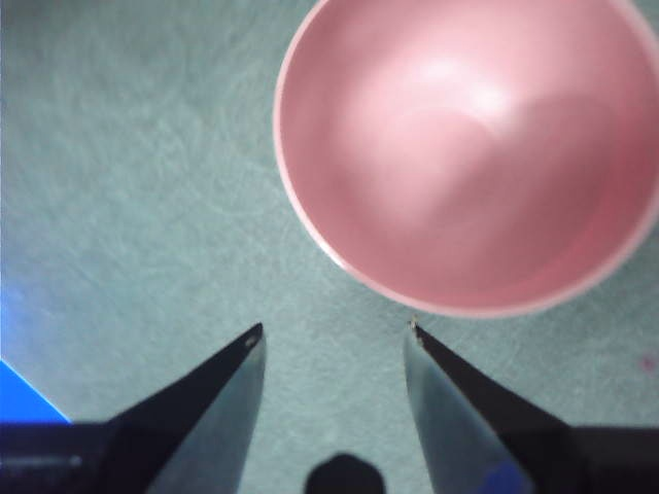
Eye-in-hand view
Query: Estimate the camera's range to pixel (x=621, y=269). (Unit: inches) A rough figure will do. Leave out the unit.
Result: 11
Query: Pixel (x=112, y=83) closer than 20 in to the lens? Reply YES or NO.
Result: YES
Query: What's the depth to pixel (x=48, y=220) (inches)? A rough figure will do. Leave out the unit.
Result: 10
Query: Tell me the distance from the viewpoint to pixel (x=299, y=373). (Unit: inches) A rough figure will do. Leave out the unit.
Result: 10
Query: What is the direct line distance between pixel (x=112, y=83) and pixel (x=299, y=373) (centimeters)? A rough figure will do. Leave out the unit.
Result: 19
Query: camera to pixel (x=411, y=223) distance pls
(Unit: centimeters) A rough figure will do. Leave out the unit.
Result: 24
